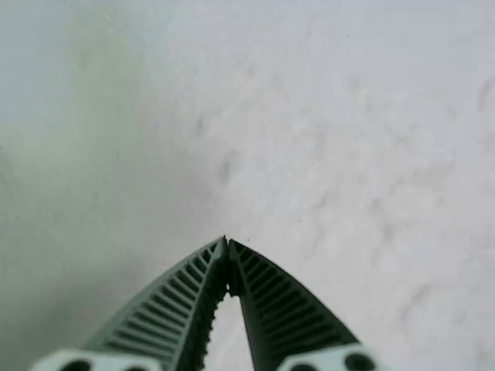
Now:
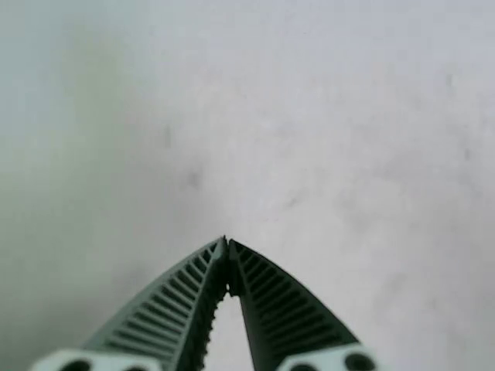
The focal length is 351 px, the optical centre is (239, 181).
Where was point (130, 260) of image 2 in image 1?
[156, 249]
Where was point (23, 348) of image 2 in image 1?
[42, 329]
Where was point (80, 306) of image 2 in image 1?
[102, 291]
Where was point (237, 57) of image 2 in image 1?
[278, 54]
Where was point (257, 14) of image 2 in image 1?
[300, 12]
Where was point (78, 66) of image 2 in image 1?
[117, 50]
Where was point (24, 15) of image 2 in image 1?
out of view
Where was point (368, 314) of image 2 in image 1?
[392, 322]
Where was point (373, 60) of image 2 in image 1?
[415, 67]
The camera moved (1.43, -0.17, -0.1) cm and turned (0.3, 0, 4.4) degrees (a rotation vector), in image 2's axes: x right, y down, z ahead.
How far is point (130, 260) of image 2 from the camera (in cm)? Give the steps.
Match in image 1: (156, 249)
Lens distortion: small
Corrected for the turn = (156, 249) rotated by (-0.3, 0, -4.4) degrees = (161, 257)
Shift in x = 161 - 130 = 31 px
Pixels from centre = 161 - 239 = -78 px
Depth = (focal length * move right - pixels from centre * move ahead) / shift = (351 * 1.43 - (-78) * (-0.1)) / 31 = (501.93 - 7.8) / 31 = 494.13 / 31 = 15.9 cm
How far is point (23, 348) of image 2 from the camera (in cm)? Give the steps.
Match in image 1: (42, 329)
Lens distortion: small
Corrected for the turn = (42, 329) rotated by (-0.3, 0, -4.4) degrees = (54, 346)
Shift in x = 54 - 23 = 31 px
Pixels from centre = 54 - 239 = -185 px
Depth = (focal length * move right - pixels from centre * move ahead) / shift = (351 * 1.43 - (-185) * (-0.1)) / 31 = (501.93 - 18.5) / 31 = 483.43 / 31 = 15.6 cm
